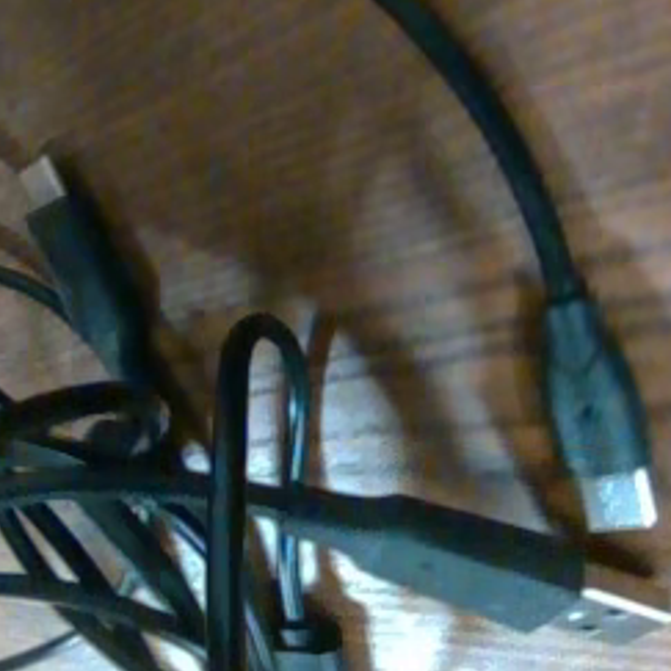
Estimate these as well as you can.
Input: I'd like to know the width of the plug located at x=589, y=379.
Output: 1.0 centimetres
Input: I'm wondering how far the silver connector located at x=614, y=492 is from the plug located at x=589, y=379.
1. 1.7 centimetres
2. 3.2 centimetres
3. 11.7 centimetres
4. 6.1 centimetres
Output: 1. 1.7 centimetres
